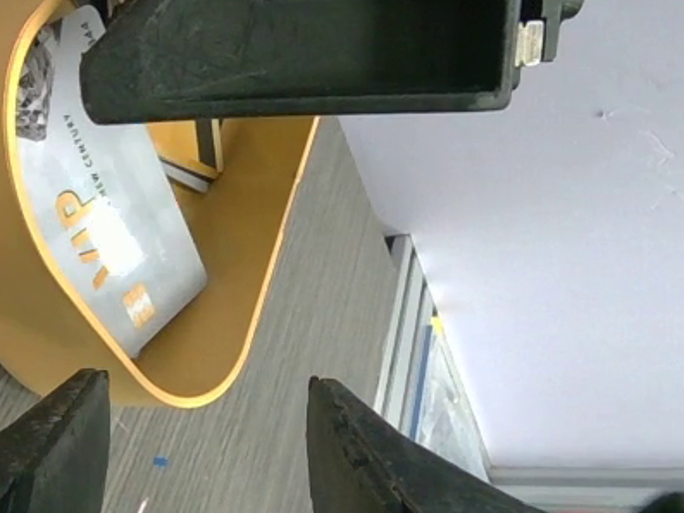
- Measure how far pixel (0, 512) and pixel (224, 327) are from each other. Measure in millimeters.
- 136 millimeters
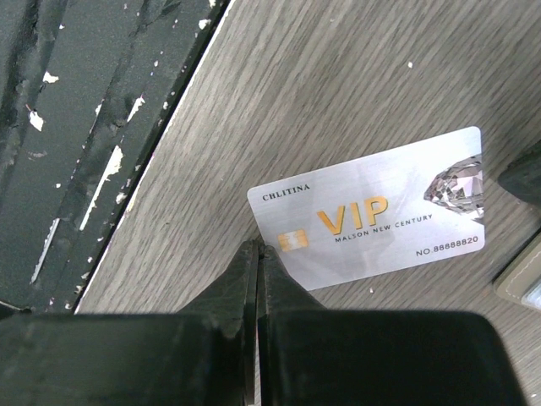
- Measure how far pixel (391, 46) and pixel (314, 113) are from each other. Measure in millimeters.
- 31 millimeters
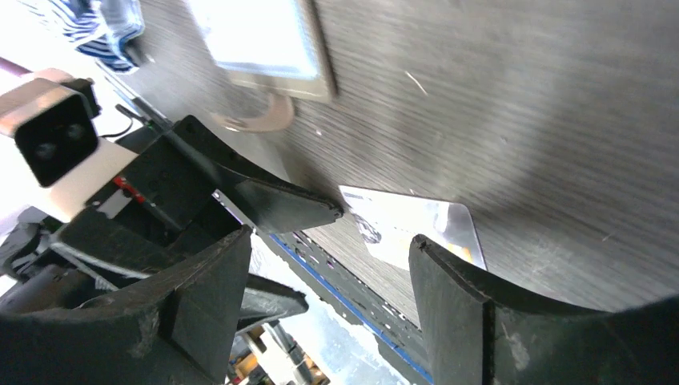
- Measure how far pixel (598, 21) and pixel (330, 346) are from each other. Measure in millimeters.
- 513 millimeters
